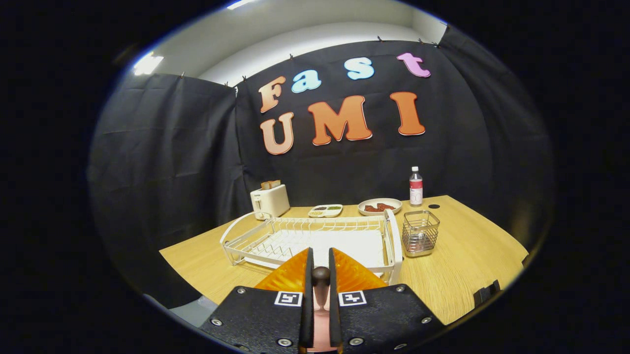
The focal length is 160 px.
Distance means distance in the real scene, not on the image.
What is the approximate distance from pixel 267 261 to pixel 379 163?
2.421 feet

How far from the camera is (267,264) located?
0.331 m

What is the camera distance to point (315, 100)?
860mm

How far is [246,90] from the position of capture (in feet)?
3.362

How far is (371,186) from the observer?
834 millimetres

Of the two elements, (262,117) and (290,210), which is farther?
(262,117)

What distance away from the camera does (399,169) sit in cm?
76.9

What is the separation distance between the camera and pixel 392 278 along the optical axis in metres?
0.177

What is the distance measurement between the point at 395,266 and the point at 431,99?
0.972 meters

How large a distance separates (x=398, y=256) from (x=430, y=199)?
0.634m

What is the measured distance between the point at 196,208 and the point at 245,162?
531 millimetres

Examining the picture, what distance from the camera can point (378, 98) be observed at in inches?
28.93

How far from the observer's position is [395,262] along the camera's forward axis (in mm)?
173

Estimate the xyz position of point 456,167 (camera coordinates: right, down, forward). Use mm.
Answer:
(758, -99, 644)

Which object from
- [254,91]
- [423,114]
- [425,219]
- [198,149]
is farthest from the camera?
[254,91]

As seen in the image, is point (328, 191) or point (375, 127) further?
point (328, 191)

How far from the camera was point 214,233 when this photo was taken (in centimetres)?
55.3

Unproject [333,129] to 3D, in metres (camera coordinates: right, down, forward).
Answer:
(0.078, -0.347, 0.856)

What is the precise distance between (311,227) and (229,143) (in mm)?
938

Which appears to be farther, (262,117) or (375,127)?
(262,117)

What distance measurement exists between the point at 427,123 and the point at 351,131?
0.441 m

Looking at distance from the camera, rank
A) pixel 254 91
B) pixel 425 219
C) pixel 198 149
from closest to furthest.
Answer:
pixel 425 219, pixel 198 149, pixel 254 91

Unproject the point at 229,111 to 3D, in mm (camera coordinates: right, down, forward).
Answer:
(-711, -655, 1009)
